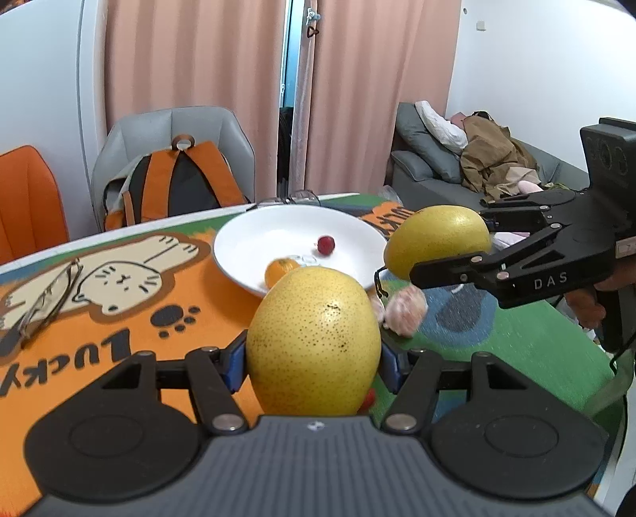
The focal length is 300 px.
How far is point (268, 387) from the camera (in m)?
0.107
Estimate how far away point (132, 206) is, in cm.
58.3
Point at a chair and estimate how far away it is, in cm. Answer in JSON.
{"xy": [167, 127], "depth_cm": 72.4}
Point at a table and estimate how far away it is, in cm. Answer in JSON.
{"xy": [119, 318], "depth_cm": 25.8}
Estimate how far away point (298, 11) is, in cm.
118.7
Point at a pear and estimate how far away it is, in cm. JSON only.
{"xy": [313, 342], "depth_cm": 10.4}
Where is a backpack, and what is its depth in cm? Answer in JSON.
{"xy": [179, 183], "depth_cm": 64.7}
